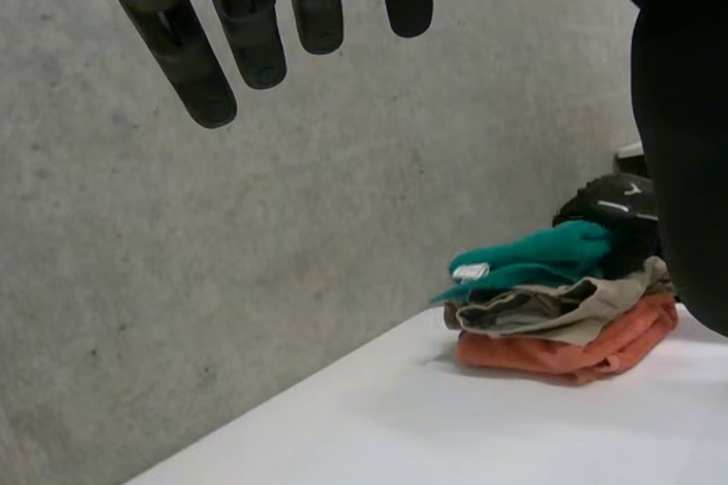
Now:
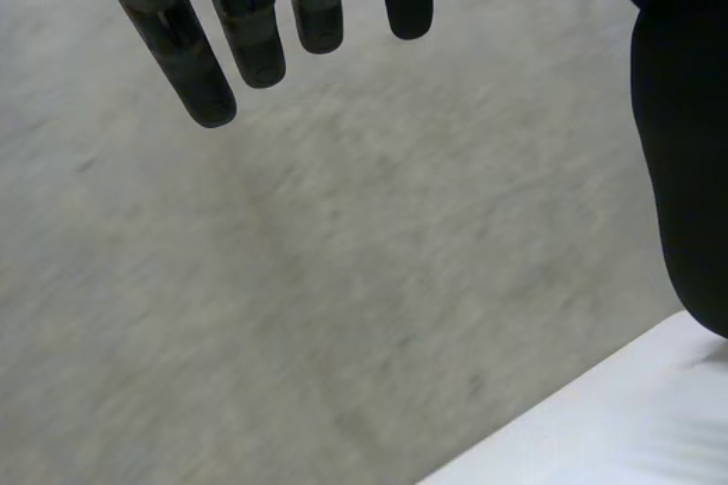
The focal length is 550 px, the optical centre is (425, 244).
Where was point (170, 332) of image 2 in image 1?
out of view
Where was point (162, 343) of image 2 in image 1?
out of view
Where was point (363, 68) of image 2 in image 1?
[105, 5]
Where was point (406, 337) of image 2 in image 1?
[125, 323]
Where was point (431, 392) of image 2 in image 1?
[150, 384]
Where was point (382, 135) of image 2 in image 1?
[122, 89]
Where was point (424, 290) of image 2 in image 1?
[155, 271]
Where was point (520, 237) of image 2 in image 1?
[277, 223]
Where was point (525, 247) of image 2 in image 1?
[280, 233]
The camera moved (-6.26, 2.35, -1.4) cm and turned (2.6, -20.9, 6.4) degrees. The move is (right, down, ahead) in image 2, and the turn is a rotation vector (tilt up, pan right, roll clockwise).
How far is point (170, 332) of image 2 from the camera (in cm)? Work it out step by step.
Same point in image 1: out of view, so can't triangulate
Estimated depth ≈ 58.9 cm
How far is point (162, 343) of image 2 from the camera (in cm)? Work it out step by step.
Same point in image 1: out of view, so can't triangulate
Estimated depth ≈ 58.4 cm
